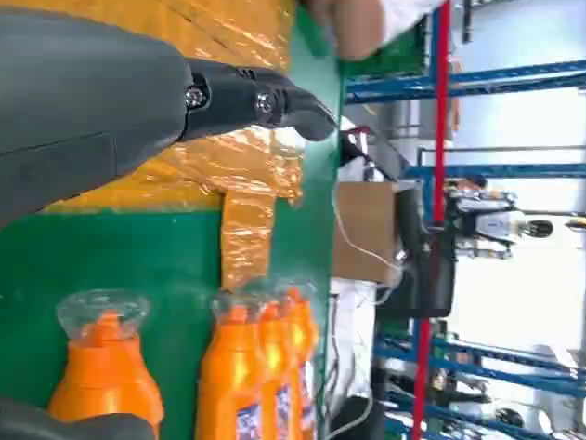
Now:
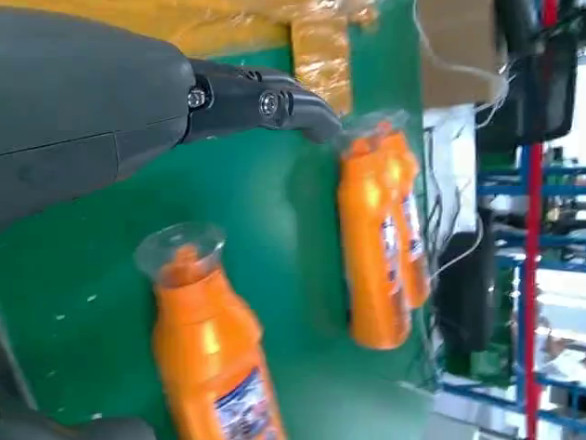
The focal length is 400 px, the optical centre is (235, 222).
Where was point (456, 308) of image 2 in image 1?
out of view
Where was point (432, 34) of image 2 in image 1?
[345, 217]
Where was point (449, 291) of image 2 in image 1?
out of view
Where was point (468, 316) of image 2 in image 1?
out of view
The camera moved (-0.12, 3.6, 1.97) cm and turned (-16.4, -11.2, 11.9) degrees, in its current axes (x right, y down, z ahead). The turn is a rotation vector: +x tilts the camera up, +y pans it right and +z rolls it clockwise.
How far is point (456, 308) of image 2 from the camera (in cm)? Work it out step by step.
Match in image 1: out of view, so can't triangulate
Depth ≈ 84.1 cm
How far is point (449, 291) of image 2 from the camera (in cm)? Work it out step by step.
Match in image 1: out of view, so can't triangulate
Depth ≈ 84.1 cm
